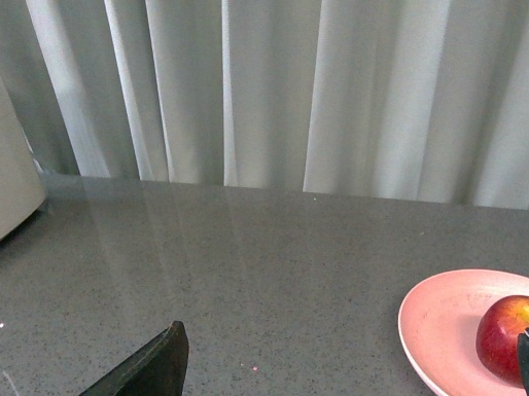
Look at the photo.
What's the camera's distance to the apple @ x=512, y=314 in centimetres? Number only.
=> 37.0
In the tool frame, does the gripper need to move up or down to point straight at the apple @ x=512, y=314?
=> down
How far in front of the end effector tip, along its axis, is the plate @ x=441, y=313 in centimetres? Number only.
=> 29.5
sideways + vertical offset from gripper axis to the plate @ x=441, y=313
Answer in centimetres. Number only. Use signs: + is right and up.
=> [+14.1, -22.6]
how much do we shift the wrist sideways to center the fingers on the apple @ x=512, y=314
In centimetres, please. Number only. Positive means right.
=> +17.4
